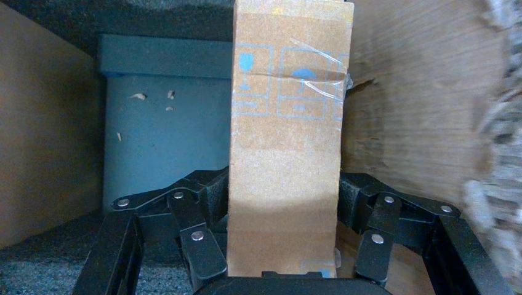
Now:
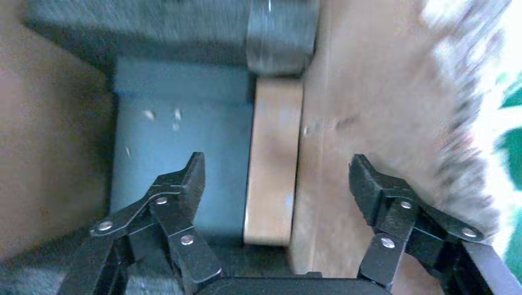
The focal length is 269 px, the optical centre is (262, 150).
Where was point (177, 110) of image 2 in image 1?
[170, 92]
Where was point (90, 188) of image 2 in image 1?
[81, 177]
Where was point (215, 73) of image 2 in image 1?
[208, 48]
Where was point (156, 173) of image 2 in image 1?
[150, 158]
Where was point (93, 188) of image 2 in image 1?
[85, 177]
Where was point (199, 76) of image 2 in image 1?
[192, 52]
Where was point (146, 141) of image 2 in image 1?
[138, 125]
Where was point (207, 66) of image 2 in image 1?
[199, 40]
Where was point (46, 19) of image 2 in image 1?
out of view
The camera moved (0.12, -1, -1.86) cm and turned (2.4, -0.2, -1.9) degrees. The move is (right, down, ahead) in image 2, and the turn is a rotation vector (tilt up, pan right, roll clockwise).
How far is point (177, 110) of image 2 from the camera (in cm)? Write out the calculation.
In image 1: (170, 92)
Lens distortion: small
With the camera's turn undone = (170, 92) rotated by (-2.4, 0.2, 1.9) degrees = (174, 101)
Shift in y = 101 − 110 = -9 px, too small to triangulate
Depth by eye ≈ 33.1 cm
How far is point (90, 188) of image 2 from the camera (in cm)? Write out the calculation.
In image 1: (81, 177)
Lens distortion: small
With the camera's turn undone = (81, 177) rotated by (-2.4, 0.2, 1.9) degrees = (81, 182)
Shift in x = 81 − 90 = -9 px, too small to triangulate
Depth by eye ≈ 33.4 cm
